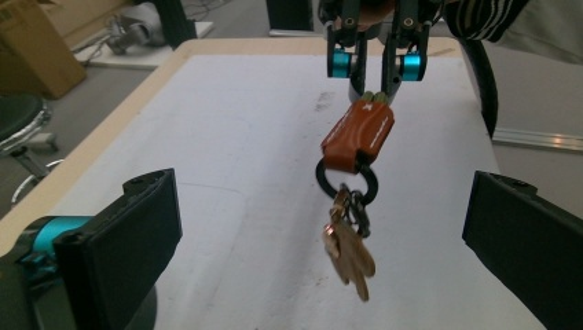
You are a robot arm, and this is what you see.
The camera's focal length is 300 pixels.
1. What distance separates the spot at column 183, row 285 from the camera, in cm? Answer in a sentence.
The depth of the spot at column 183, row 285 is 27.4 centimeters.
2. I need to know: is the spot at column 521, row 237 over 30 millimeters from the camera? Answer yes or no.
Yes.
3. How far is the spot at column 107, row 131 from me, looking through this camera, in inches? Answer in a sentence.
From where the picture was taken, the spot at column 107, row 131 is about 19.2 inches away.
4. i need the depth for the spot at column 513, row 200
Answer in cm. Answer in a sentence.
The estimated depth of the spot at column 513, row 200 from the camera is 7.5 centimeters.
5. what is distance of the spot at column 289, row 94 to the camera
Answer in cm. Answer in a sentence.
In this image, the depth of the spot at column 289, row 94 is roughly 47.1 centimeters.
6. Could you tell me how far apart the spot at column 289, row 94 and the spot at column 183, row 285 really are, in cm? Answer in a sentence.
Going straight from the spot at column 289, row 94 to the spot at column 183, row 285 covers 31.2 centimeters.
